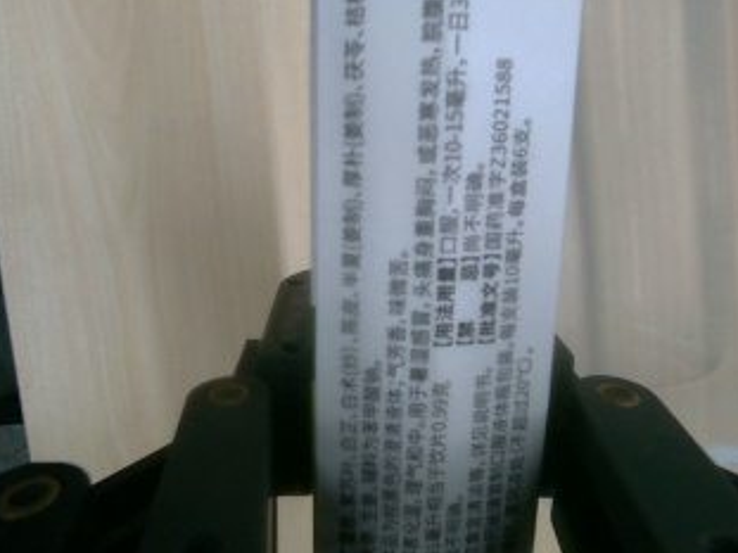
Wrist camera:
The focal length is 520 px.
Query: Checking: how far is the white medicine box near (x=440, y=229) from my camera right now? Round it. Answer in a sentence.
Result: It's 6 cm away.
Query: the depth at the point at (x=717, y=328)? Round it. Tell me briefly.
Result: 32 cm from the camera.
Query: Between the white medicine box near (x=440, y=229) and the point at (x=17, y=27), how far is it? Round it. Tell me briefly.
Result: 27 cm or so.
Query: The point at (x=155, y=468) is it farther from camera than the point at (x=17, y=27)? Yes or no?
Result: no
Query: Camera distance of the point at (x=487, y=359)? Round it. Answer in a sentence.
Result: The depth is 7 cm.
